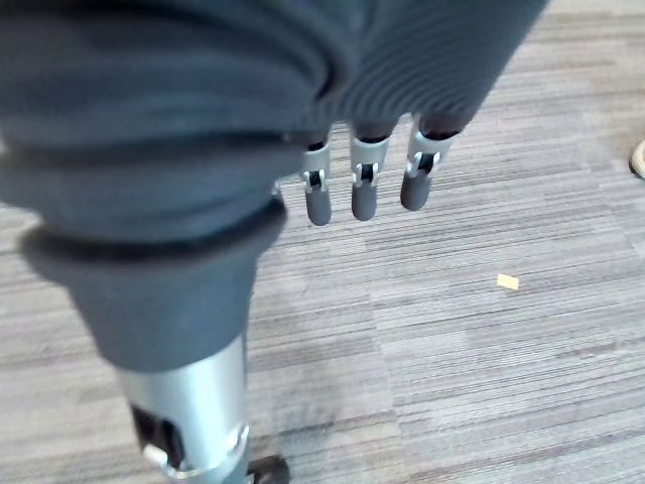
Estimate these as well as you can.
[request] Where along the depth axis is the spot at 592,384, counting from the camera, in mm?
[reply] Maybe 503 mm.
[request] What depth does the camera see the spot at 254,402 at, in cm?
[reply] Roughly 47.3 cm.
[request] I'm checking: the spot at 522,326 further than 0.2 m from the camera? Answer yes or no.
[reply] yes
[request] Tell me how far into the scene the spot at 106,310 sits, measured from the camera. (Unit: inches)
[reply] I'd estimate 2.9 in.
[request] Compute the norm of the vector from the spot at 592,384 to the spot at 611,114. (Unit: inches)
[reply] About 23.5 in, straight-line.
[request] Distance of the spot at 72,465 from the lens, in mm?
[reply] The depth is 422 mm.
